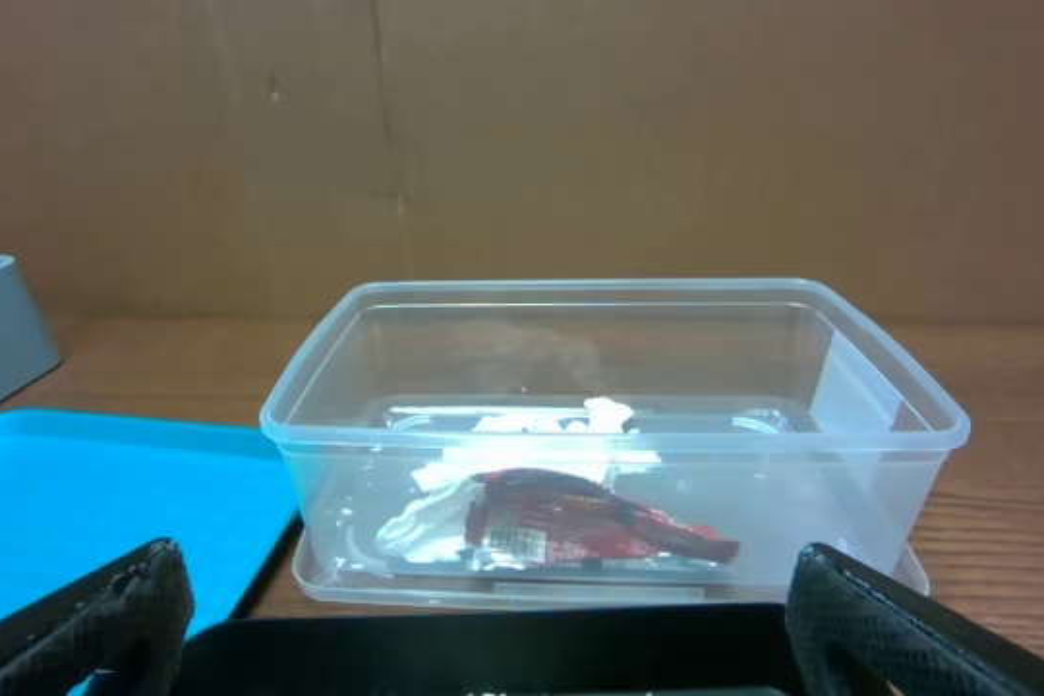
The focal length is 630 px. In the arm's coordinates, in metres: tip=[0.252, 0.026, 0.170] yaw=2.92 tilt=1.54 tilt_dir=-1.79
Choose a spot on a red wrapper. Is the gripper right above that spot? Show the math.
Red wrapper: pixel (579, 522)
Spot straight below the gripper: below the picture
Offset right in the picture: about 0.039 m
Offset up in the picture: about 0.166 m
Picture right, in the arm's axes = (cos(yaw), sin(yaw)) = (cos(2.92), sin(2.92)) = (-0.976, 0.220)
Picture up, in the arm's axes = (-sin(yaw), cos(yaw)) = (-0.220, -0.976)
Move = offset right * picture right + offset up * picture up = 0.039 * (-0.976, 0.220) + 0.166 * (-0.220, -0.976) = (-0.075, -0.153) m
Goal = tip + move = (0.252, 0.026) + (-0.075, -0.153) = (0.177, -0.127) m
Distance to move = sqrt((-0.075)^2 + (-0.153)^2) = 0.170 m
Lined up (within 0.02 m)? 0.170 >= 0.02, so no
